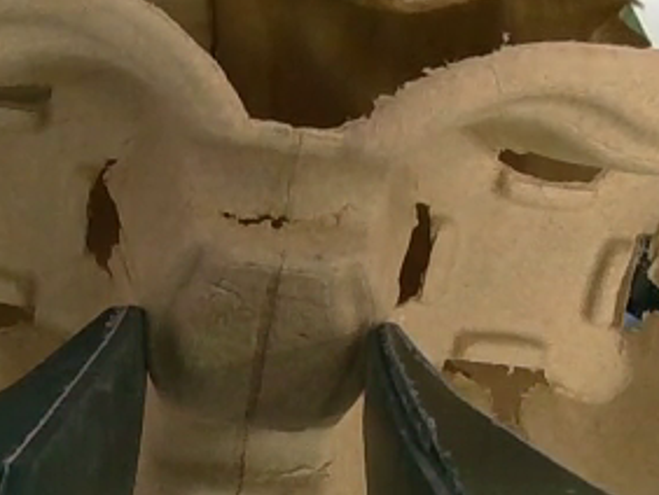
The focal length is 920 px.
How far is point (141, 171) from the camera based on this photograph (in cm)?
14.9

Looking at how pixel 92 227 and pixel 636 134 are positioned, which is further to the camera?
pixel 92 227

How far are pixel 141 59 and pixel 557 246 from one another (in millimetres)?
87

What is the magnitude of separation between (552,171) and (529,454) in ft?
0.284

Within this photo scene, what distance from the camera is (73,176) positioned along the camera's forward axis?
0.158 meters

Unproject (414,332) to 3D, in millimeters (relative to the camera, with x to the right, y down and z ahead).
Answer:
(16, 16, 176)

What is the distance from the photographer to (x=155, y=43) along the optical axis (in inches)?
5.10

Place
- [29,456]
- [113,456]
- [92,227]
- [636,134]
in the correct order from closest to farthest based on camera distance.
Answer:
[29,456] → [113,456] → [636,134] → [92,227]

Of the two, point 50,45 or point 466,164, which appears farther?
point 466,164

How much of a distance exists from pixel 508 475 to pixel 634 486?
0.102 meters

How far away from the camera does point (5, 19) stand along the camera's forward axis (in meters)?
0.126

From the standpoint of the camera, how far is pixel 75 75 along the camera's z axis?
140 millimetres

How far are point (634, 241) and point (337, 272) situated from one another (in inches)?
2.62

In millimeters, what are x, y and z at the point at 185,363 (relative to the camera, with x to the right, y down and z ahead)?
(-23, 18, 144)

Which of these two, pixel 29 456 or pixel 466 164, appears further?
pixel 466 164

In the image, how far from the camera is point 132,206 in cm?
15.3

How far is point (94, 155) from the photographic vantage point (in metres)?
0.156

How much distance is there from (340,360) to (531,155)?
5.3 centimetres

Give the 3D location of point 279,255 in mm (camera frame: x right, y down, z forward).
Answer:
(-8, 1, 138)

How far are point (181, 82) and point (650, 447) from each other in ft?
0.364

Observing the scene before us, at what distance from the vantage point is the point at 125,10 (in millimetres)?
128

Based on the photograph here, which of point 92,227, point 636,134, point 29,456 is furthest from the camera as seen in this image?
point 92,227

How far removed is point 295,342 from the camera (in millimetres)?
143
